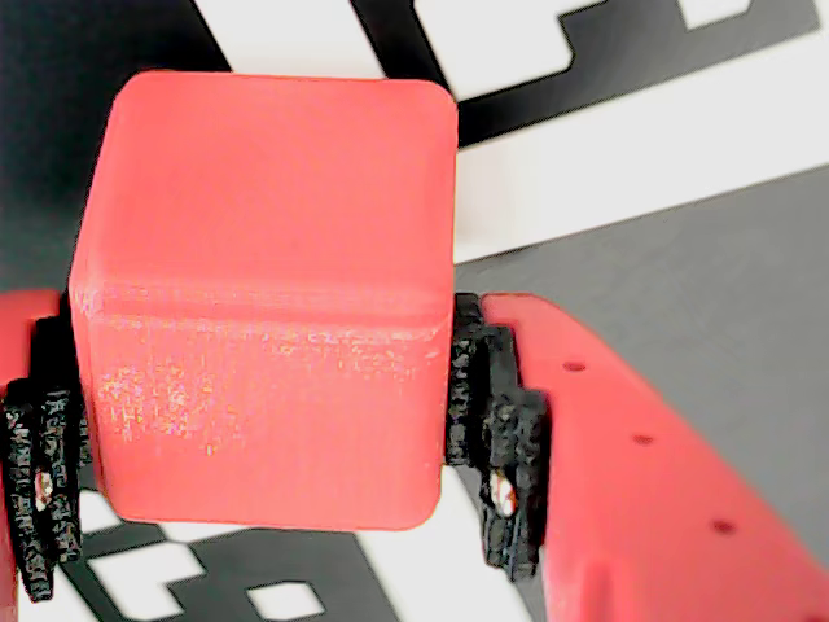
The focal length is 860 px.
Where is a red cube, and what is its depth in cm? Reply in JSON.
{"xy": [261, 281], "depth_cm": 10.8}
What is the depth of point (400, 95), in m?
0.129
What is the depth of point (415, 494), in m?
0.121
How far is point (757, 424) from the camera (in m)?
0.187
